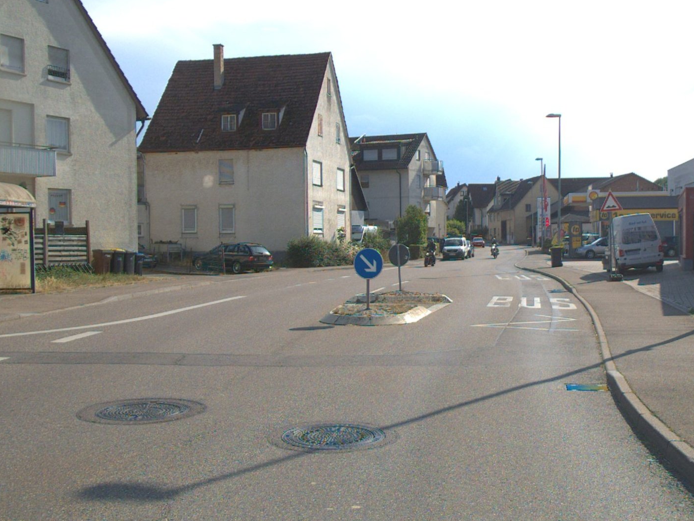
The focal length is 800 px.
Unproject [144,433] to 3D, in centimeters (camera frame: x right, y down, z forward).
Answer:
(-176, 143, 708)

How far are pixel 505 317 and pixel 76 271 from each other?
16.3 meters

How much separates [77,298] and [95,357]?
9.79 metres

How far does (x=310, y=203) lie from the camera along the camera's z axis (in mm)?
47186

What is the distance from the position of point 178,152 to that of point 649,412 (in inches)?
1724

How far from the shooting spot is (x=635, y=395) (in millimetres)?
7624

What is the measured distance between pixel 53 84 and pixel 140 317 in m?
18.3

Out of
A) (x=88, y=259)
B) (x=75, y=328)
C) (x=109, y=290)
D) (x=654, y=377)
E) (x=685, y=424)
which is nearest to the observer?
(x=685, y=424)

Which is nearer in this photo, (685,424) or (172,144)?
(685,424)

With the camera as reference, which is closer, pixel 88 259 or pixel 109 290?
pixel 109 290

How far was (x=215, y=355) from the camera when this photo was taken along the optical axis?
446 inches

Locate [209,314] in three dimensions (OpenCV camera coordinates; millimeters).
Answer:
(-2950, 1106, 17384)

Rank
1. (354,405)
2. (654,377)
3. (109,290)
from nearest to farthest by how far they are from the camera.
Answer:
1. (354,405)
2. (654,377)
3. (109,290)

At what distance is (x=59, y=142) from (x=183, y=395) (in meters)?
26.2

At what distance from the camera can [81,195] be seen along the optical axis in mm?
32935

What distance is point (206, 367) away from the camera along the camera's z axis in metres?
10.5

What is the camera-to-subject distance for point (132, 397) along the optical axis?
830 centimetres

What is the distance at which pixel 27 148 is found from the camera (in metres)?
31.0

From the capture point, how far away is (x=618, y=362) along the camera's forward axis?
10.3m

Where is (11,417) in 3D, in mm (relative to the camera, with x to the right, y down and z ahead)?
(-3083, 1373, 7573)

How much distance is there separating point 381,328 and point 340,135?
131 feet

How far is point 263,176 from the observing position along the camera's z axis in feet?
155
